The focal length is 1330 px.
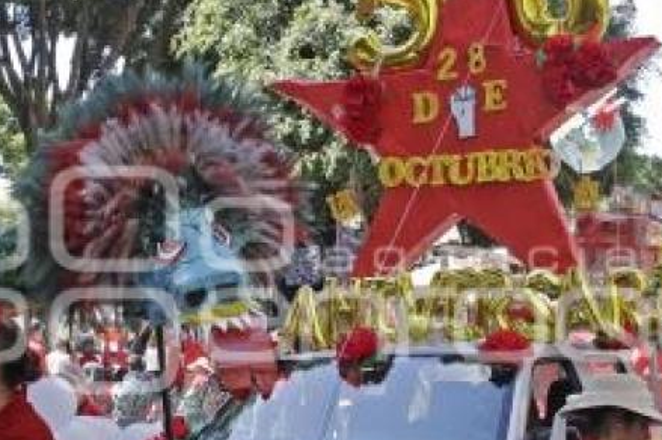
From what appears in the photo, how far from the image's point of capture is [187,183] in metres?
4.88

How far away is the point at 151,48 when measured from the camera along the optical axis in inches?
896

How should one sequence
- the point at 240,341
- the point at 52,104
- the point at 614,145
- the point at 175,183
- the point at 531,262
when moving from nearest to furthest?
the point at 175,183 → the point at 240,341 → the point at 531,262 → the point at 614,145 → the point at 52,104

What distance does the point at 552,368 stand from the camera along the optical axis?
6619 mm

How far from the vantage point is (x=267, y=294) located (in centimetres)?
514

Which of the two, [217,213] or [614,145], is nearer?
[217,213]

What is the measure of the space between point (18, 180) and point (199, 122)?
0.70 metres

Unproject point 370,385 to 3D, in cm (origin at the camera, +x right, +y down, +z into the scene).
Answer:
(19, 78, 628)

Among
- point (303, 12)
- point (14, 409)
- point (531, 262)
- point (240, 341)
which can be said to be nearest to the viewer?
point (14, 409)

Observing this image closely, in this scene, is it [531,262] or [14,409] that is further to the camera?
[531,262]

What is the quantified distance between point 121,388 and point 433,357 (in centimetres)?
959

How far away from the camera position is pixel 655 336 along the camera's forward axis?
7.85 metres

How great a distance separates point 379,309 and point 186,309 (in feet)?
8.18

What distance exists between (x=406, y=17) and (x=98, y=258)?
13.4 metres

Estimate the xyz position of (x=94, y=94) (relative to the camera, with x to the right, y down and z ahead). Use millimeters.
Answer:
(-871, -462, 4951)

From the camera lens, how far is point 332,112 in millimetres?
11271

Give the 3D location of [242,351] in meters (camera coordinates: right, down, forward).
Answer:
(-0.41, 0.61, 6.13)

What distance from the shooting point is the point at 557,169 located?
10560 millimetres

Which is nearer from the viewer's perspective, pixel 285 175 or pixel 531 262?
pixel 285 175

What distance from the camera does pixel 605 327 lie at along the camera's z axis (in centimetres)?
712

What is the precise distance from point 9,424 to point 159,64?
18611 millimetres

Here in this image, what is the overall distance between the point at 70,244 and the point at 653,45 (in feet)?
20.0

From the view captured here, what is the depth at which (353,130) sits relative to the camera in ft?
36.4
